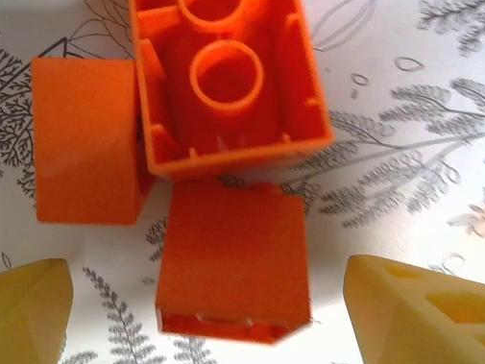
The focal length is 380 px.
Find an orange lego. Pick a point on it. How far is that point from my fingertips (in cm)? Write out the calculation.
Where the fingertips would meet: at (208, 273), depth ≈ 9.4 cm
Orange lego: at (234, 282), depth ≈ 7.8 cm
Ahead = object depth - fingertip depth = 7.8 - 9.4 = -1.6 cm
Right of the fingertips ≈ 0.5 cm
Down from the fingertips ≈ -0.4 cm
Straight-line distance = sqrt(ahead^2 + right^2 + down^2) = sqrt((-1.6)^2 + 0.5^2 + (-0.4)^2) = 1.7 cm
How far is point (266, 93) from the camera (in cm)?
7.9
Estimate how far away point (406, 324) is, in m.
0.067
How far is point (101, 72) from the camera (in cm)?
6.8
